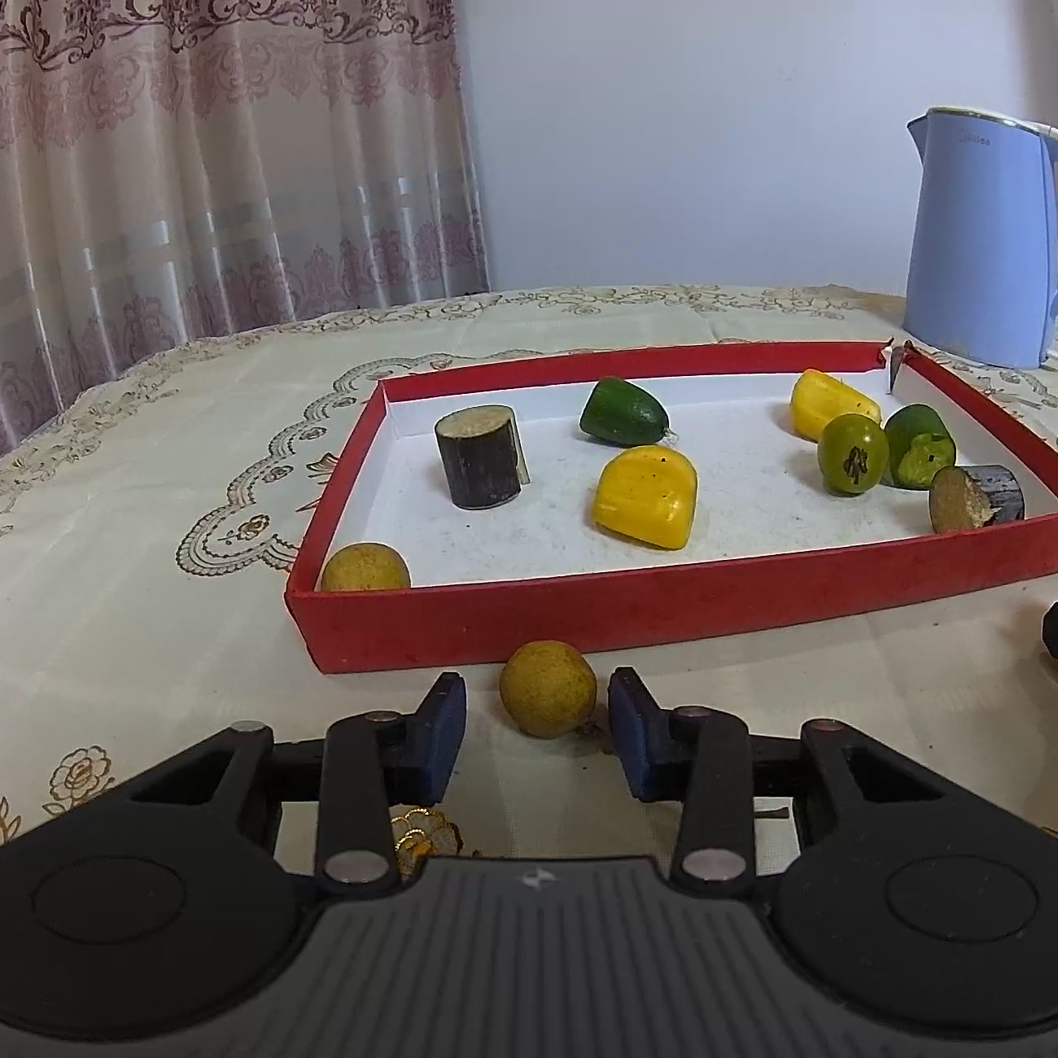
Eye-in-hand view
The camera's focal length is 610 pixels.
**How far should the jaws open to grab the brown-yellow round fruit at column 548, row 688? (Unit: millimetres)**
~25 mm

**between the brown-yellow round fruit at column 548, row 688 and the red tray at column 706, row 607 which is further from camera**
the red tray

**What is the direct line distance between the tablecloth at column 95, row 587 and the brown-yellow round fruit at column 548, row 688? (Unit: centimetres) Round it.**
~24 cm

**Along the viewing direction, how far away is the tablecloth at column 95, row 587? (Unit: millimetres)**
~238 mm

